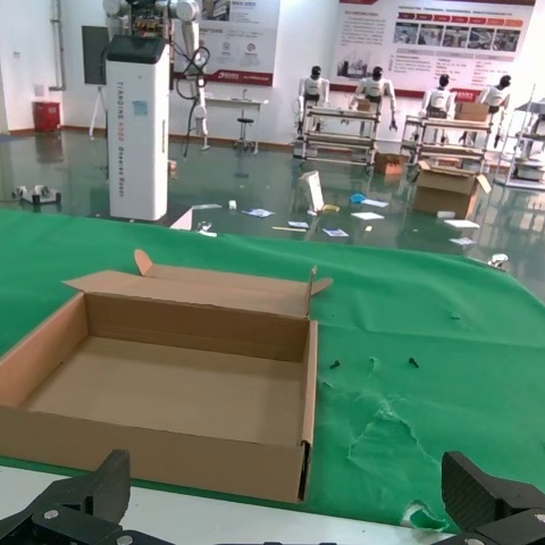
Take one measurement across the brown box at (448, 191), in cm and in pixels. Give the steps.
Real size ≈ 53.3 cm
Edges: (417, 185), (476, 197)
Size in pixels = sqrt((476 - 417)^2 + (197 - 185)^2) = 60 px
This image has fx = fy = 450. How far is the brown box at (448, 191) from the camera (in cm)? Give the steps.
Depth = focal length * real size / size in pixels = 450 * 53.3 / 60 = 399.8 cm
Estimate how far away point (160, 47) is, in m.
2.27
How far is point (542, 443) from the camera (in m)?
0.39
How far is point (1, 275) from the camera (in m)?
0.60
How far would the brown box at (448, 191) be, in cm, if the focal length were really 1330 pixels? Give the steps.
Depth = focal length * real size / size in pixels = 1330 * 53.3 / 60 = 1181.5 cm
